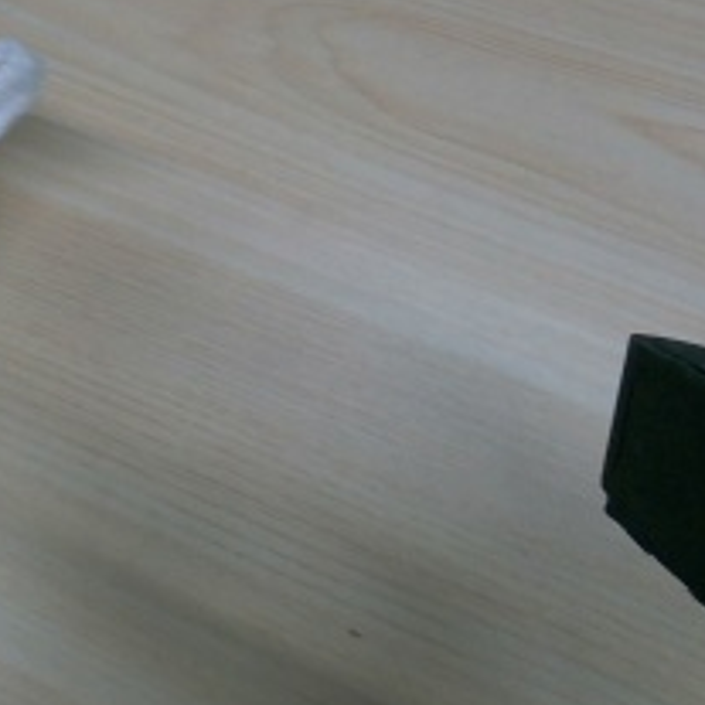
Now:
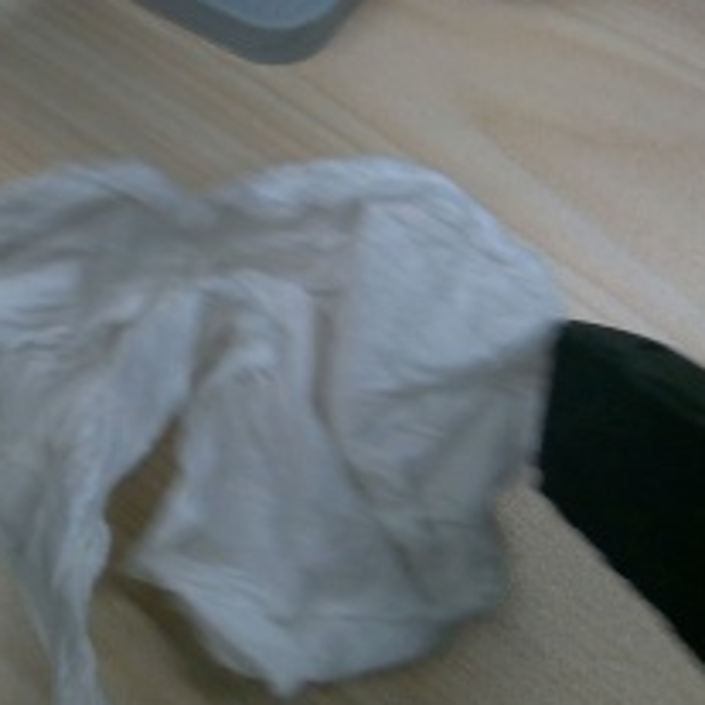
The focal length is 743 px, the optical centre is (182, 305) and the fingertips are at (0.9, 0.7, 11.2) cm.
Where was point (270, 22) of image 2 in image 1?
out of view
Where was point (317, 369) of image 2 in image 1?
out of view
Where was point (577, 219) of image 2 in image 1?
[44, 23]
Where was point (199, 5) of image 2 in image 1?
out of view
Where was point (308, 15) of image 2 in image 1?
out of view
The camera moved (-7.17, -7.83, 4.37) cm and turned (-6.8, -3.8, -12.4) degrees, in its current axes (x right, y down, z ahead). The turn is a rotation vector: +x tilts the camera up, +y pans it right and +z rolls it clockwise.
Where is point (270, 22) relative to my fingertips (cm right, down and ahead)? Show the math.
In image 1: out of view, so can't triangulate
Depth ≈ 12.9 cm
Right of the camera = (x − centre x) × depth / focal length = (270 − 182) × 12.9 / 743 = 1.5 cm
Down from the camera = (y − centre y) × depth / focal length = (22 − 305) × 12.9 / 743 = -4.9 cm
Offset = (right, down, depth) − fingertips = (1.5, -4.9, 12.9) − (0.9, 0.7, 11.2) = (0.6, -5.6, 1.7) cm
Is that point where the fingertips would close? no
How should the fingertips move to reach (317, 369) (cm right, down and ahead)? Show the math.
In image 1: out of view, so can't triangulate
Depth ≈ 8.6 cm
Right of the camera = (x − centre x) × depth / focal length = (317 − 182) × 8.6 / 743 = 1.6 cm
Down from the camera = (y − centre y) × depth / focal length = (369 − 305) × 8.6 / 743 = 0.7 cm
Offset = (right, down, depth) − fingertips = (1.6, 0.7, 8.6) − (0.9, 0.7, 11.2) = (0.7, 0.0, -2.6) cm
Is that point where the fingertips would close? maybe
